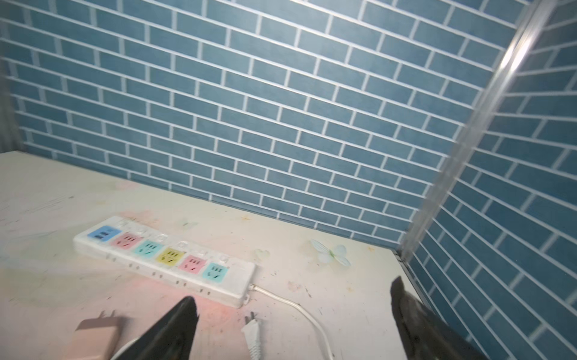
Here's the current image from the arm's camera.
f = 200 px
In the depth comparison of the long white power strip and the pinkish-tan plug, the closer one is the pinkish-tan plug.
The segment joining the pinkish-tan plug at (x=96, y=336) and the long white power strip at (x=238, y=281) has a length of 182 millimetres.
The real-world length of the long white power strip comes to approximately 309 millimetres.
